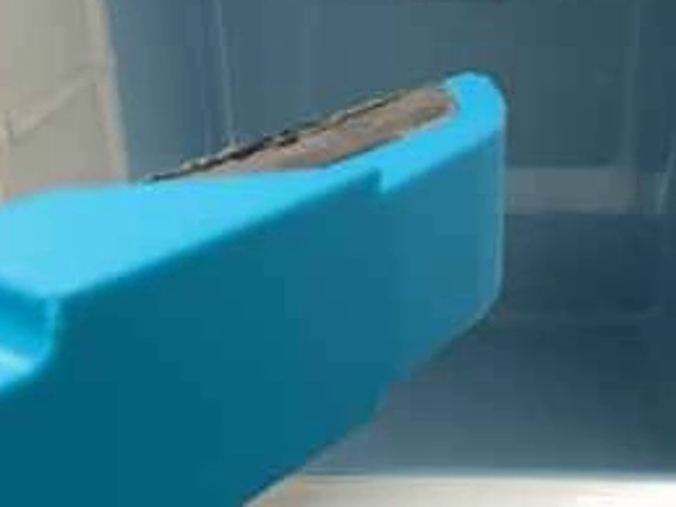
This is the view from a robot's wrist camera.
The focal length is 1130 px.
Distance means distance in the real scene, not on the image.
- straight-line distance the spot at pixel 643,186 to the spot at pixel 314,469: 19.3 centimeters
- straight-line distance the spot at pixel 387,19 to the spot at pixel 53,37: 18.1 centimeters
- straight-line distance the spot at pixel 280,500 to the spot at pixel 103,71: 16.4 centimeters
